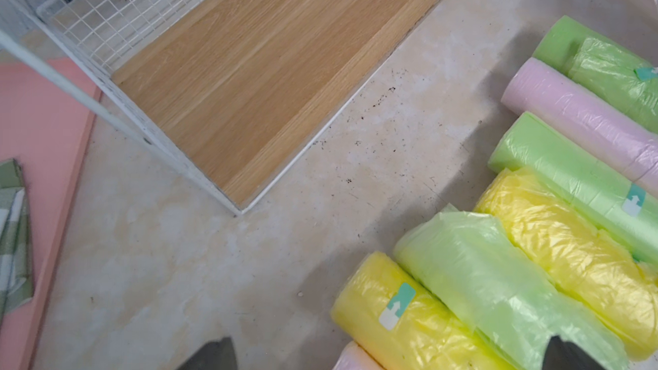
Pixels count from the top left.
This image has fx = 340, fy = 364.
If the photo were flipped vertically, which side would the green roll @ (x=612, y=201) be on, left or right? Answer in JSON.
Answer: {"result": "right"}
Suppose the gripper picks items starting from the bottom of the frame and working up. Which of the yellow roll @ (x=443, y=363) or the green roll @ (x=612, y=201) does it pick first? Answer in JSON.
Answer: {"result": "the yellow roll"}
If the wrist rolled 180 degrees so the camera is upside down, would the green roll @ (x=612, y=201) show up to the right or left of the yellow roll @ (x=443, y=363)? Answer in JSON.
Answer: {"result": "left"}
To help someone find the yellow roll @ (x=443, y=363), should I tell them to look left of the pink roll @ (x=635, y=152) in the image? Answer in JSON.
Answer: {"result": "yes"}
